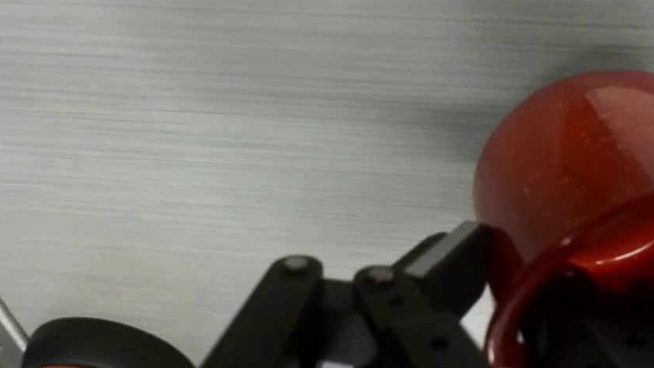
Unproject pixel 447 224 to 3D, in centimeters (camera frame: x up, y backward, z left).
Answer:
(-2.0, -28.2, -6.0)

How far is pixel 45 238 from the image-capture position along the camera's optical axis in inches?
13.27

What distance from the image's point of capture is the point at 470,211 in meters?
0.27

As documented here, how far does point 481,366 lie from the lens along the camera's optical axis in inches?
3.54

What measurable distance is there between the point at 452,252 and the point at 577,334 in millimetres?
42

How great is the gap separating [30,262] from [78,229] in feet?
0.18

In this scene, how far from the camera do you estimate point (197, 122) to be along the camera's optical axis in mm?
259

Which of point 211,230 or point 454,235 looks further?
point 211,230

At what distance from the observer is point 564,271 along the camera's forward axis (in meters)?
0.12

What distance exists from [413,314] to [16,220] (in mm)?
286

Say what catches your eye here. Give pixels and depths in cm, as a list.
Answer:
- cup (601, 140): 13.3 cm

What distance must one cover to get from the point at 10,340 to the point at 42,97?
0.24 m

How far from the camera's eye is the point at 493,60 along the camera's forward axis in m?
0.21

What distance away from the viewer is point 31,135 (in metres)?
0.28

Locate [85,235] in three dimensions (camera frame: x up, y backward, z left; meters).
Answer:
(-0.029, -0.331, 0.133)

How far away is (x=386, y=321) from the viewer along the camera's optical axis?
0.11 metres

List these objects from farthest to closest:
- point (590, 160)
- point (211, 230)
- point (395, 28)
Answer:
point (211, 230) → point (395, 28) → point (590, 160)

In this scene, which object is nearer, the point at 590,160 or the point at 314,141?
the point at 590,160
